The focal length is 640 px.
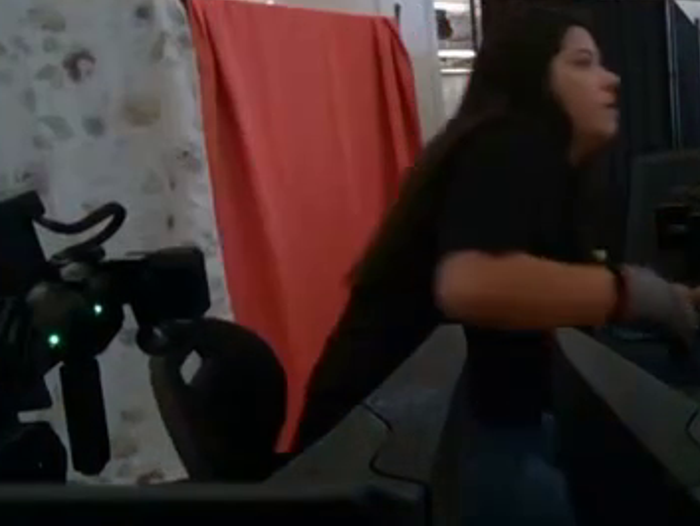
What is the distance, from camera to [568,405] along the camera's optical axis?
0.093m

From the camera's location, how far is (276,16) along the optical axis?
200.0 centimetres

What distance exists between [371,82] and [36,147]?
0.988m

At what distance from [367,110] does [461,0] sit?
1507mm

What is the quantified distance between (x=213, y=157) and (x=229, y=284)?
0.361m

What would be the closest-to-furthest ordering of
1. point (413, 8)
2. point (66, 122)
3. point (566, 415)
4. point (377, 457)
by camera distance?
point (377, 457) → point (566, 415) → point (66, 122) → point (413, 8)

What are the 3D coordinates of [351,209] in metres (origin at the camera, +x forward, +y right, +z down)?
(2.091, 0.012, -0.171)

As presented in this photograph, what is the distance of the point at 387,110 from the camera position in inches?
86.24

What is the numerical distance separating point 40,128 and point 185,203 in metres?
0.399

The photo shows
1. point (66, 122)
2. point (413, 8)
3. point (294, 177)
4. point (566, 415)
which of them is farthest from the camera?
point (413, 8)

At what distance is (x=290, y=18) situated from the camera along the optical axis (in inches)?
79.55

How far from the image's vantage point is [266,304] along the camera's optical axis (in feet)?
6.381

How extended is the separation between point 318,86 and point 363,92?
0.546ft

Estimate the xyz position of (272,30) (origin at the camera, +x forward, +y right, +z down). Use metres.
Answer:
(1.990, -0.228, -0.700)

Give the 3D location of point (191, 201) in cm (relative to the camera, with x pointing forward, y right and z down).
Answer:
(190.8, -43.7, -17.4)

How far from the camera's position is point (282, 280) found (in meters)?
1.965

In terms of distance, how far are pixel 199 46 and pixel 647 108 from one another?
5.705 feet

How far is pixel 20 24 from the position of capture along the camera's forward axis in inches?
70.90

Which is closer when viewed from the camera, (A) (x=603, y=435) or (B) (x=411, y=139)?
(A) (x=603, y=435)

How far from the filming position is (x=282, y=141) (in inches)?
78.16

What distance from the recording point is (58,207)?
71.43 inches

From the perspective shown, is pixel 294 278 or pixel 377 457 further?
pixel 294 278
